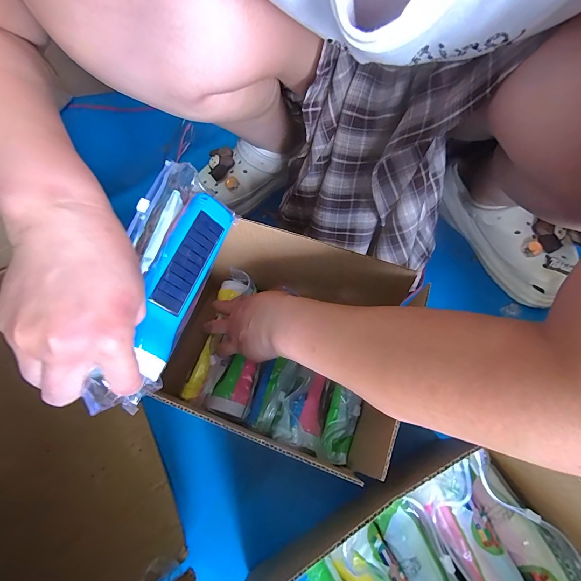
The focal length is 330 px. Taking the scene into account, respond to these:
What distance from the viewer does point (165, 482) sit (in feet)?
1.261

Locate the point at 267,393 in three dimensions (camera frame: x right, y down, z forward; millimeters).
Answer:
(-27, 122, 388)

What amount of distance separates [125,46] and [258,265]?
0.781ft

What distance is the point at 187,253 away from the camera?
27.7cm

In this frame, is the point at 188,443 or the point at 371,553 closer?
the point at 371,553

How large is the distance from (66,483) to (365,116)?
533mm

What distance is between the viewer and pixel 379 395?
20.9 centimetres

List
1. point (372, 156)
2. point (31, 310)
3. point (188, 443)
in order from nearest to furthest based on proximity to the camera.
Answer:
1. point (31, 310)
2. point (372, 156)
3. point (188, 443)

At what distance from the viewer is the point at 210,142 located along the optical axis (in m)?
0.667

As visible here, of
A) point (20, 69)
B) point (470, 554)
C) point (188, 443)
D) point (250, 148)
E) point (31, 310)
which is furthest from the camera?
point (250, 148)

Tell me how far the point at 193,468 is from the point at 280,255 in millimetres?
273

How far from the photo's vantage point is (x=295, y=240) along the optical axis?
0.322 meters

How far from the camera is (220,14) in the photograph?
0.197m

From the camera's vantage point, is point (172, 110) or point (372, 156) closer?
point (172, 110)

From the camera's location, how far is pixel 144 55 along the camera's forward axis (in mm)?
205

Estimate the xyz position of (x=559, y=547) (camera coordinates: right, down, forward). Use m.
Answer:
(0.220, 0.210, 0.262)

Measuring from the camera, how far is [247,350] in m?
0.349

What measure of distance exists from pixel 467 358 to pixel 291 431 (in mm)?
239

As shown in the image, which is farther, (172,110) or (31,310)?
(172,110)

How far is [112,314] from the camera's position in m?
0.186

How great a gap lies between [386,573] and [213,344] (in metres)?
0.279

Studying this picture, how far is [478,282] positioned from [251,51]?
45.5 cm

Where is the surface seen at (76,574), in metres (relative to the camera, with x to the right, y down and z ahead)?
(-0.223, 0.297, 0.344)
